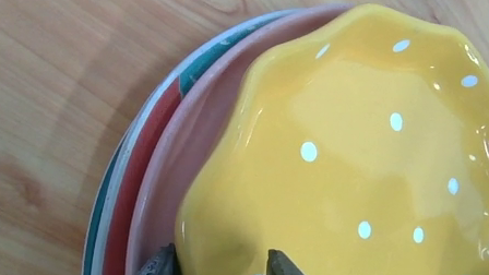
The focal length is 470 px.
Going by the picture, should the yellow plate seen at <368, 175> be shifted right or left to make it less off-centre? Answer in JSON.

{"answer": "left"}

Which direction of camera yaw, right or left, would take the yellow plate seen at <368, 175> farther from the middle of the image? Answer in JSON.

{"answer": "left"}

